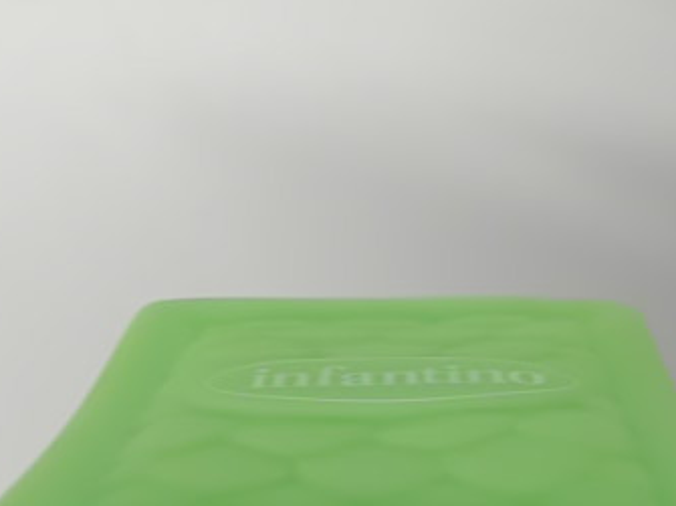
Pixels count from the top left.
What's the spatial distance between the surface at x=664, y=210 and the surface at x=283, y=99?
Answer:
93 mm
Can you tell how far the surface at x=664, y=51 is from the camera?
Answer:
231 mm
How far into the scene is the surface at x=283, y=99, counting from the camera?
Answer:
239 mm
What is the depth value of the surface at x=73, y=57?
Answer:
241 mm
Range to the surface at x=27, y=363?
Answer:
258 mm
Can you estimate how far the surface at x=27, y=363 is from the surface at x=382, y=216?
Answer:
95 mm
